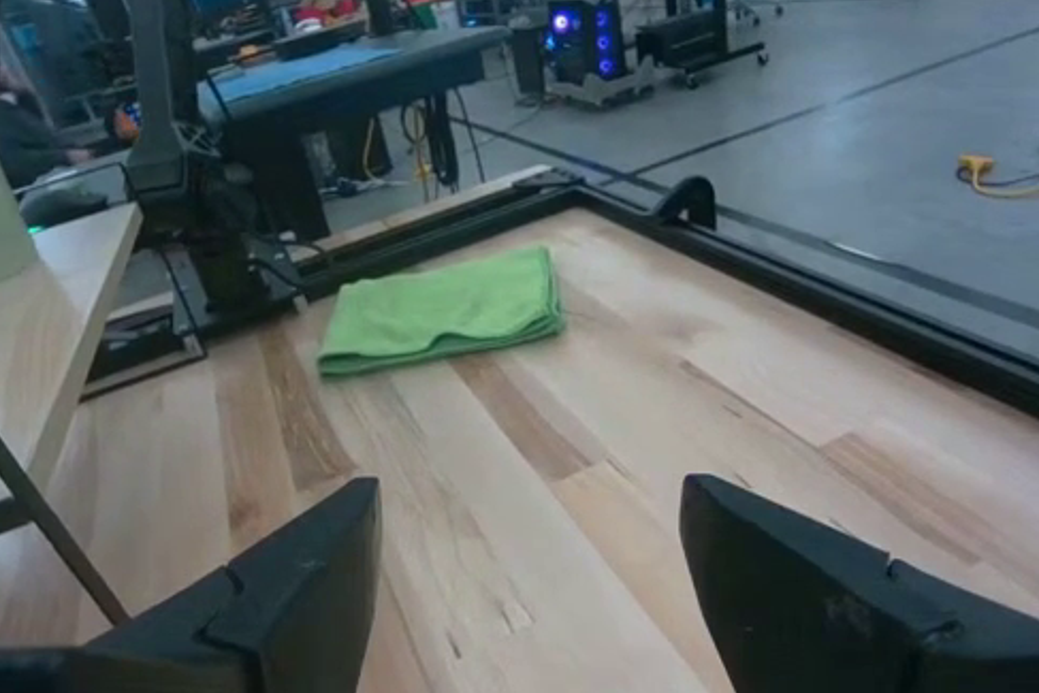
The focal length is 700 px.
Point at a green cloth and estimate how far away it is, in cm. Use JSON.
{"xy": [470, 305], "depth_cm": 56.8}
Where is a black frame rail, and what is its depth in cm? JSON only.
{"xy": [16, 512], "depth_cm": 21.8}
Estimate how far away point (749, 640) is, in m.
0.085
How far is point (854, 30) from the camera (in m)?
4.518
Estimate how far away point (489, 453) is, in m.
0.420
